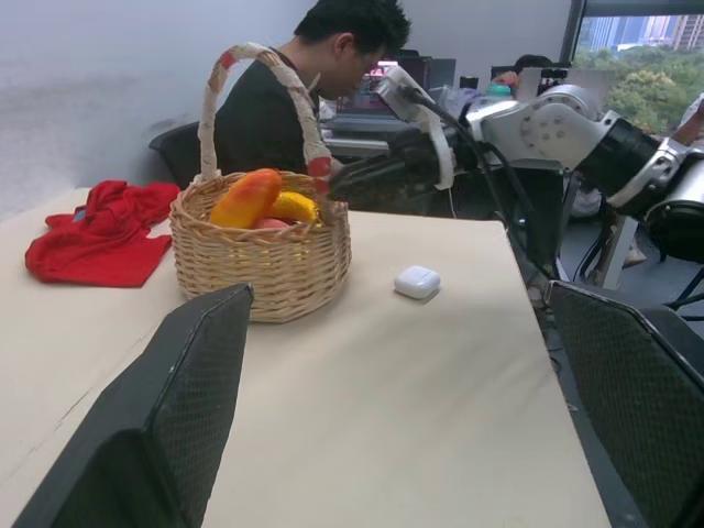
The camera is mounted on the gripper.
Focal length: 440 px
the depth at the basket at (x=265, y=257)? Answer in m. The depth is 0.421m.
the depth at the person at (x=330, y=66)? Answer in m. The depth is 0.929m.
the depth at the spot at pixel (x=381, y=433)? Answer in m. The depth is 0.347m.
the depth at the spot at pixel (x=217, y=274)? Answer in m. The depth is 0.435m.
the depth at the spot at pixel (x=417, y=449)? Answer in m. The depth is 0.334m.
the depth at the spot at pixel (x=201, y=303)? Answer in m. The depth is 0.083m.
